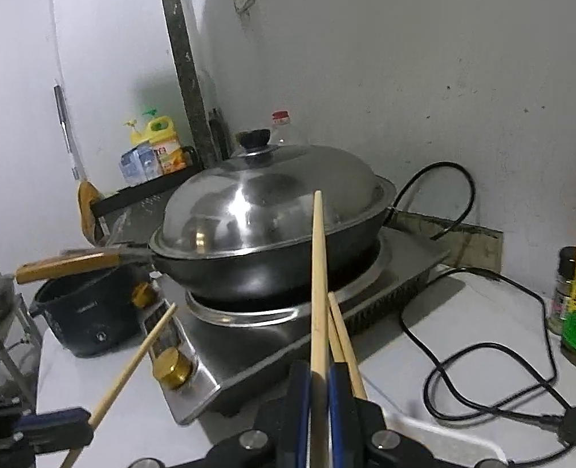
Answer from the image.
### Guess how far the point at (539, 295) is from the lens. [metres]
0.405 m from the camera.

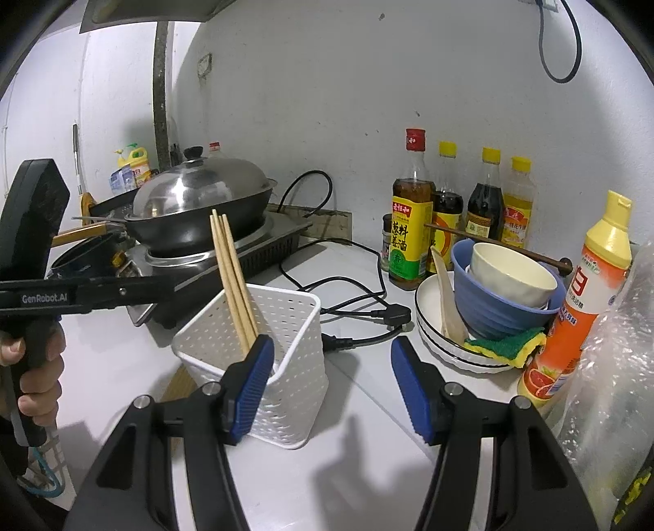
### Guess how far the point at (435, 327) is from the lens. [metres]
0.286 m from the camera.

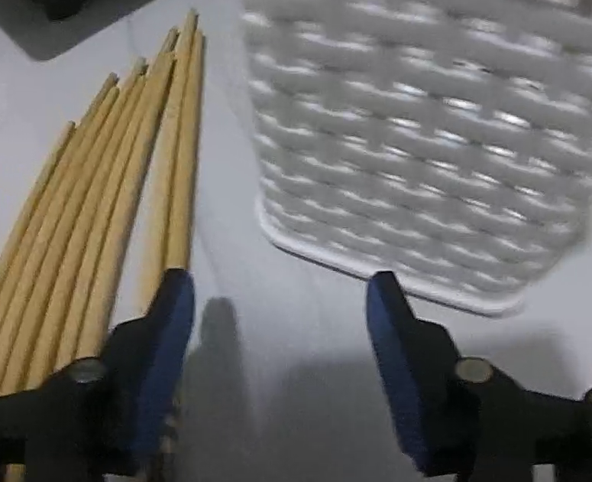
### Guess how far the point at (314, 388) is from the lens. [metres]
0.137 m from the camera.

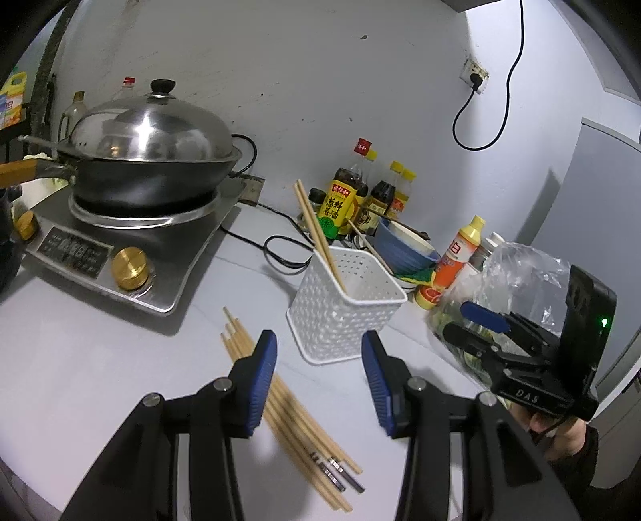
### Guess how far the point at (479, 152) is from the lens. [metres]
0.578 m from the camera.

